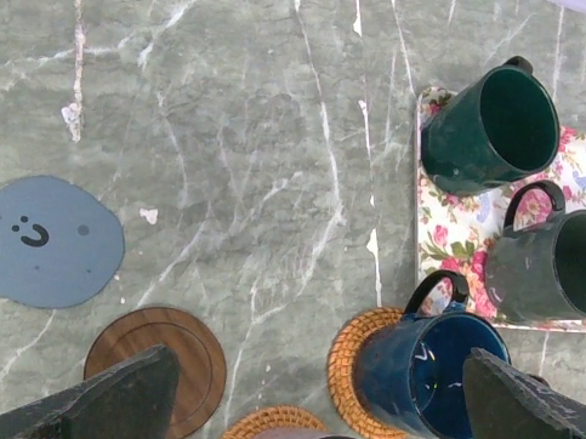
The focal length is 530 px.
(1) would the dark green ceramic mug @ (473, 148) be more than 0.16 m across
Answer yes or no.
Solution: No.
(2) What's the overall length of the dark green ceramic mug @ (473, 148), in metres?
Solution: 0.116
(3) Please report the distance between the lens and the tan woven coaster @ (376, 318). (in metres)
Solution: 0.427
(4) Which is the closer of the two, the dark green ceramic mug @ (473, 148) or the grey-blue coaster @ (41, 235)?
Solution: grey-blue coaster
